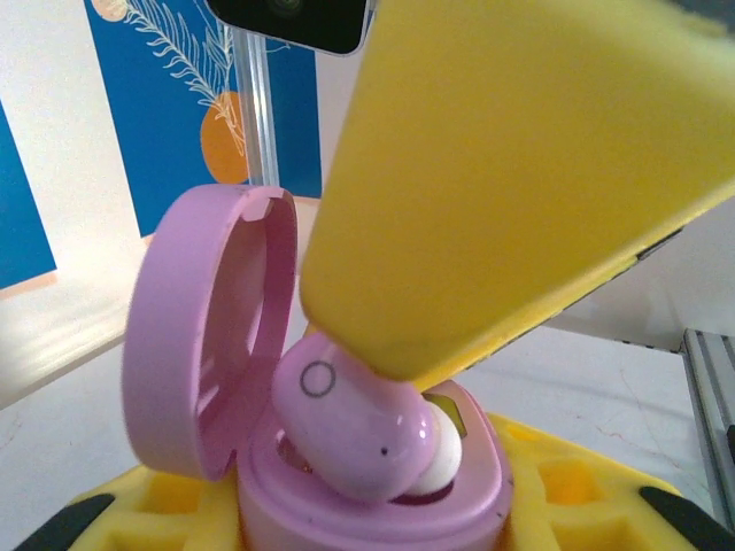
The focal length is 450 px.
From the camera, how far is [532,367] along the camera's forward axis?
0.57 metres

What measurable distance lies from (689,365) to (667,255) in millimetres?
151

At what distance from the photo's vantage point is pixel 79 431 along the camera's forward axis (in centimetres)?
48.1

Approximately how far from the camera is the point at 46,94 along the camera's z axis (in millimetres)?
523

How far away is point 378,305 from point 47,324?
0.67 m

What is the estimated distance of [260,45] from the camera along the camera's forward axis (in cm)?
77.4

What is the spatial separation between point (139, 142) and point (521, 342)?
61.0 cm

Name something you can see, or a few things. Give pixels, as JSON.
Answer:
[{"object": "open charging case", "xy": [196, 346]}]

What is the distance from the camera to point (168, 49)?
656 mm

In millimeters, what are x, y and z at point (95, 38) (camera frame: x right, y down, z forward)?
(-343, -295, 562)

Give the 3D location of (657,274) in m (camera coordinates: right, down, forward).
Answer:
(0.412, 0.003, 0.638)

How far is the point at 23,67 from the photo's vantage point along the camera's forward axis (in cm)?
49.9

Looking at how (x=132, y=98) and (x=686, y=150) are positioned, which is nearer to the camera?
(x=686, y=150)

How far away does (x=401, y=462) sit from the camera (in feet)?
0.18

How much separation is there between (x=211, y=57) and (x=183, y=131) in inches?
5.38

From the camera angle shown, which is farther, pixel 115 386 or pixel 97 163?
pixel 97 163

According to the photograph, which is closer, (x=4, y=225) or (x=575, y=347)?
(x=4, y=225)

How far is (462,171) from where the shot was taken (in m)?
0.04
